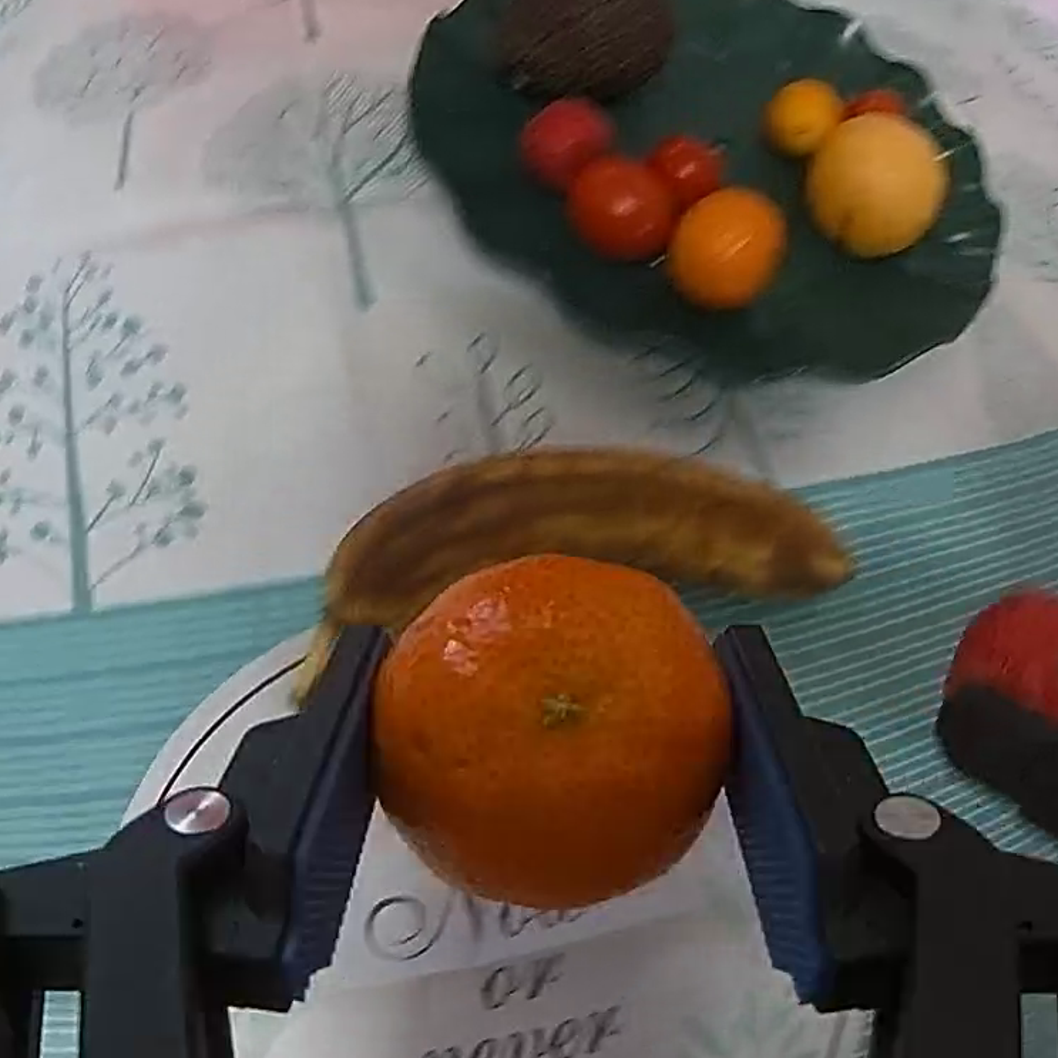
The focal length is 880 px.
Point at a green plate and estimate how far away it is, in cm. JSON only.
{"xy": [902, 319], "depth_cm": 29.1}
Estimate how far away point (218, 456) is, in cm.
24.9
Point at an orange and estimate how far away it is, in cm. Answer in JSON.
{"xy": [553, 732], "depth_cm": 9.2}
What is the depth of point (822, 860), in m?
0.071
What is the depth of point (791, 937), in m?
0.074
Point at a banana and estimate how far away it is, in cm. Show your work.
Location: (588, 526)
Edges: (323, 593), (793, 496)
Apparent span = sqrt((793 - 323)**2 + (593 - 496)**2) = 480 px
Physical span ~ 12.9 cm
Depth = focal length * physical span / apparent span = 880 * 12.9 / 480 = 23.6 cm
